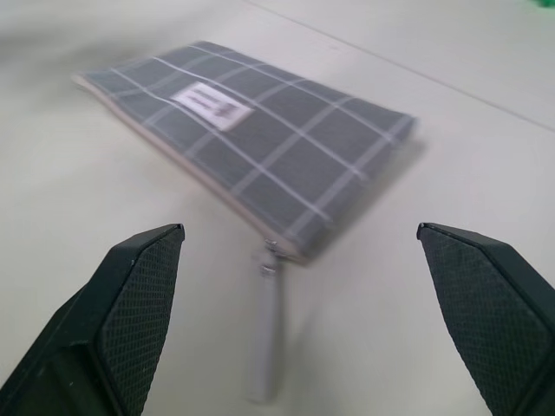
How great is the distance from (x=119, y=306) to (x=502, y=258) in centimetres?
7.6

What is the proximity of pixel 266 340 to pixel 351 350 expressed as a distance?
0.035 meters

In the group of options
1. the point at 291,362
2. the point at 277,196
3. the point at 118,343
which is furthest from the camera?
the point at 277,196

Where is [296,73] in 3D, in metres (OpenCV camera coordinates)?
(0.018, -0.115, 0.290)

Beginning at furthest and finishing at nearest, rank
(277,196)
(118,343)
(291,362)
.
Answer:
(277,196)
(291,362)
(118,343)

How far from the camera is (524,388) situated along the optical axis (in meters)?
0.060

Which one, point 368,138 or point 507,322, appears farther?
point 368,138

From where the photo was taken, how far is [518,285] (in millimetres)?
63

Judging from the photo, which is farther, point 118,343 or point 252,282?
point 252,282

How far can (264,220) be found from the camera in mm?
182

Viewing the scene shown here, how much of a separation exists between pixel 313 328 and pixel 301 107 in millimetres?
151

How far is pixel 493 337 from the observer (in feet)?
0.224

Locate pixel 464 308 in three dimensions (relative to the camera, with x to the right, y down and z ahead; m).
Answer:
(0.044, 0.023, 0.079)

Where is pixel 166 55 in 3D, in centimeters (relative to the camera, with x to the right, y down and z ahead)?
(-9.2, -13.0, 29.0)

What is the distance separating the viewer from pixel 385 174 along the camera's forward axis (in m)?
0.205

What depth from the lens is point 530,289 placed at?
0.205 ft

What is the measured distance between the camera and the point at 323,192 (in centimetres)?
19.3

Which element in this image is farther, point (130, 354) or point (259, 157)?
point (259, 157)

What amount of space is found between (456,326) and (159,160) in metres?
0.193

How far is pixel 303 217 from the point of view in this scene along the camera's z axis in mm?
183

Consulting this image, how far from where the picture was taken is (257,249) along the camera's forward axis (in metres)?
0.174

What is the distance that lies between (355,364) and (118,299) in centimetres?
10.4

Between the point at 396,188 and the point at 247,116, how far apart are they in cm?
10.7
